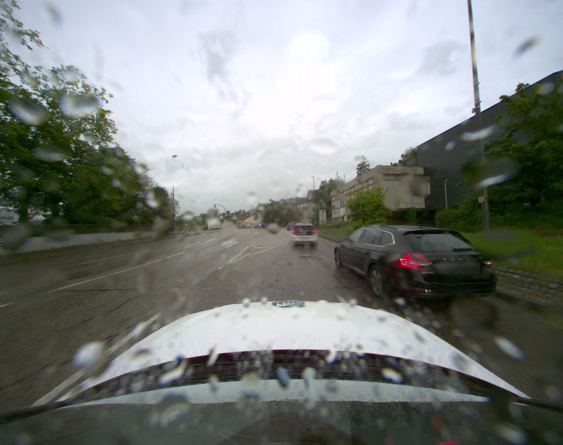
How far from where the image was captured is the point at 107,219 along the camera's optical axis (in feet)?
64.4

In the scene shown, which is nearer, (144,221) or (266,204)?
(144,221)

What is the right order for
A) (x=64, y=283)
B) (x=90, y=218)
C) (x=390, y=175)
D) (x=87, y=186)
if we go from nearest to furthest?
(x=64, y=283)
(x=87, y=186)
(x=90, y=218)
(x=390, y=175)

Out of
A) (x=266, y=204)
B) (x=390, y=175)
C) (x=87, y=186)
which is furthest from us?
(x=266, y=204)

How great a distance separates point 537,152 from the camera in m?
10.3

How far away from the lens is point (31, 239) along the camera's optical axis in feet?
39.9

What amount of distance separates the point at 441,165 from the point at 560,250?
2167 cm

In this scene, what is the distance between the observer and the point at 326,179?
147ft

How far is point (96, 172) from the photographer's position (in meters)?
16.1

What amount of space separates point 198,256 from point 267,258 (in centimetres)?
343

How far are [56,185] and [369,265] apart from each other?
1791 cm

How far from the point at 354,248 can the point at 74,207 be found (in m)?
20.2

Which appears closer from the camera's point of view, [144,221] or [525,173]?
[525,173]

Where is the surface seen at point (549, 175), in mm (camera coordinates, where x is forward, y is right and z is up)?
(10548, 13233, 2286)

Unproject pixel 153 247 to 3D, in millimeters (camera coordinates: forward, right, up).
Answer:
(14619, -9197, -1821)

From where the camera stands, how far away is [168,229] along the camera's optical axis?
27653mm

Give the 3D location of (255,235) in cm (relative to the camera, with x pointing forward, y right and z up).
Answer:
(2510, -356, -172)

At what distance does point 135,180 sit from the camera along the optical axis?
73.3 ft

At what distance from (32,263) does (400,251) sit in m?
15.0

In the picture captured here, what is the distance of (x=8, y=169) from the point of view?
1152 cm

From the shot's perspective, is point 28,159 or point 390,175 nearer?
point 28,159

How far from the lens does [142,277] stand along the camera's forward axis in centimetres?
616

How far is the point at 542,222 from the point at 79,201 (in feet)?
94.1
